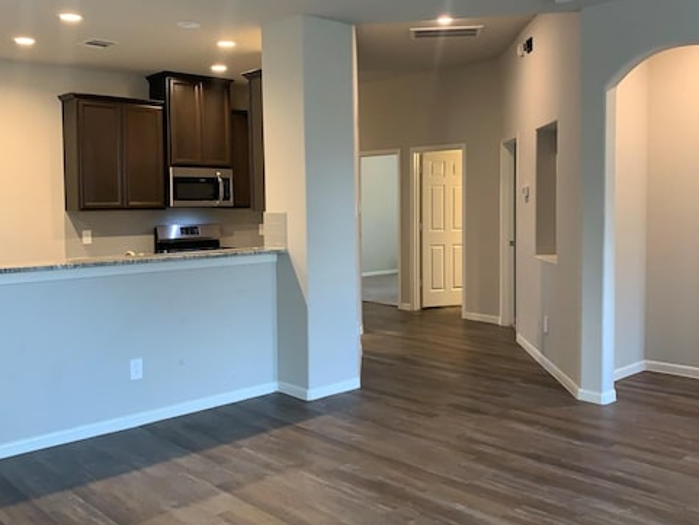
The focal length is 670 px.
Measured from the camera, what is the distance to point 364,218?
1200 cm

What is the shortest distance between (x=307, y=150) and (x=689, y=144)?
2823mm

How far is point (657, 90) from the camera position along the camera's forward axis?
5041mm

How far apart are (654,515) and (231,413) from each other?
251 centimetres

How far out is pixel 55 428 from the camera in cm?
380

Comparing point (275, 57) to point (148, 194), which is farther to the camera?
point (148, 194)

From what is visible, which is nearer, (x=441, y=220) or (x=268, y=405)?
(x=268, y=405)

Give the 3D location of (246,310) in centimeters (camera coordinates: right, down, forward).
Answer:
(-71, 33, 464)

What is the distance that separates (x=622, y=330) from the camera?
16.9ft

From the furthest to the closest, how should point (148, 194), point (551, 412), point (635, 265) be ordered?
point (148, 194), point (635, 265), point (551, 412)

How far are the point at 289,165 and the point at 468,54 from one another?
3.01m

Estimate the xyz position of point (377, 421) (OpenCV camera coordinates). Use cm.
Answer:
(17, 97, 417)

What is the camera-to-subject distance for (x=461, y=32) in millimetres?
5640

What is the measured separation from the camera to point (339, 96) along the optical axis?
15.2 feet

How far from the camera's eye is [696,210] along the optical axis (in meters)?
4.97

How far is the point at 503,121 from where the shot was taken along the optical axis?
22.9 ft

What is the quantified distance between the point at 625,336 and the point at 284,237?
270 cm

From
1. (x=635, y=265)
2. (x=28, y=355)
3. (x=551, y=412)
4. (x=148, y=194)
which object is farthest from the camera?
(x=148, y=194)

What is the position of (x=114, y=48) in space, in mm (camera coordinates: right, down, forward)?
(-1856, -1684, 5202)

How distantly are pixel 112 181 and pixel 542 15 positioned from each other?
390 centimetres

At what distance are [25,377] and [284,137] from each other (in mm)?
2183

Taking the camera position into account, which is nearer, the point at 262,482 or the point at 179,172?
the point at 262,482

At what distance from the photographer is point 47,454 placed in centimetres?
367
